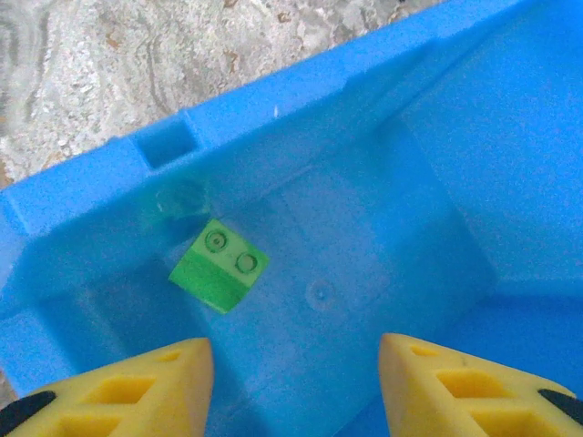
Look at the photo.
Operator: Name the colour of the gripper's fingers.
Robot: The gripper's fingers are yellow.
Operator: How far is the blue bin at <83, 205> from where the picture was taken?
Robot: Looks like 2.7 in.
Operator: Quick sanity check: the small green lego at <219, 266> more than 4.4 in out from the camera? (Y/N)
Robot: Y.
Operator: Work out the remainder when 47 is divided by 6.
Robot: The remainder is 5.
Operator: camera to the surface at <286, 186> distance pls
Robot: 7.8 in, roughly.
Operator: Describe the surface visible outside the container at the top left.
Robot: It is a mottled grey and whitish surface with some brownish patches.
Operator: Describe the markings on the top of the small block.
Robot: It has two round, ring-like studs side by side.
